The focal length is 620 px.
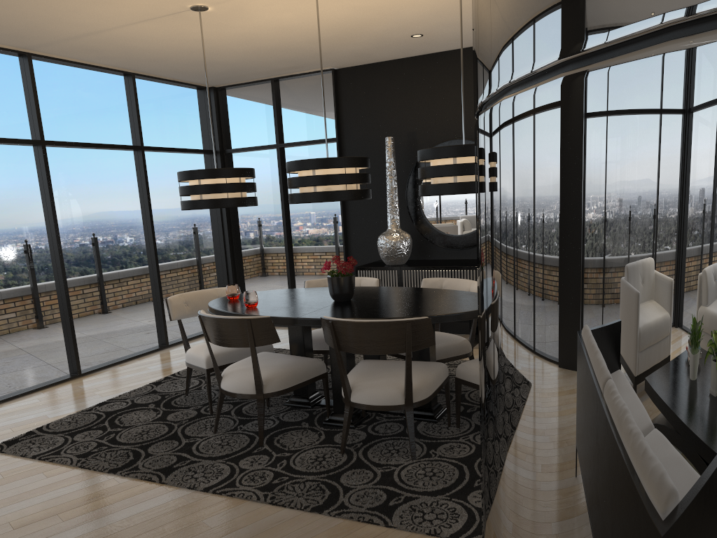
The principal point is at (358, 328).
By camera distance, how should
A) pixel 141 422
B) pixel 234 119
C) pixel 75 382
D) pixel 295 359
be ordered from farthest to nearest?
pixel 234 119 > pixel 75 382 > pixel 141 422 > pixel 295 359

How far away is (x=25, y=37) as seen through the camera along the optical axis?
4.58m

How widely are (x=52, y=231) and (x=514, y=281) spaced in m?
5.71

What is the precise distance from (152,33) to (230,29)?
58cm

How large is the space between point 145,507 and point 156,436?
95 cm

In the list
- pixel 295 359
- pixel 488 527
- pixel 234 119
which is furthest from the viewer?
pixel 234 119

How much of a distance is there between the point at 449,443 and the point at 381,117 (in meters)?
3.88

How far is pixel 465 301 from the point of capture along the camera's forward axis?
150 inches

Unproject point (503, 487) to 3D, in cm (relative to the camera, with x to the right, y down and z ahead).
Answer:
(9, 10, 39)

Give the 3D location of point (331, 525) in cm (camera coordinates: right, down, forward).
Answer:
(-12, 89, 278)

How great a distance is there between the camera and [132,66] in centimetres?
570

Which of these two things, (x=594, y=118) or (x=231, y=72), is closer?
(x=594, y=118)

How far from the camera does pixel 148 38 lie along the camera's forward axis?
4819mm

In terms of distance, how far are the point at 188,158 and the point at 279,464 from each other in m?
4.45

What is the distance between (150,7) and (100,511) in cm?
319

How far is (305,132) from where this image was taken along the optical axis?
6643 mm

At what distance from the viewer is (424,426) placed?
3842 mm

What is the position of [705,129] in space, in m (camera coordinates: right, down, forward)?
(0.12, -0.07, 0.21)

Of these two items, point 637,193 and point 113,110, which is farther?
point 113,110

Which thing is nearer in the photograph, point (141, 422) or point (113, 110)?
point (141, 422)

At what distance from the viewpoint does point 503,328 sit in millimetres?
364

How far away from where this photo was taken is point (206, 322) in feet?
12.2

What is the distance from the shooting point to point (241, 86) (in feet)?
22.5
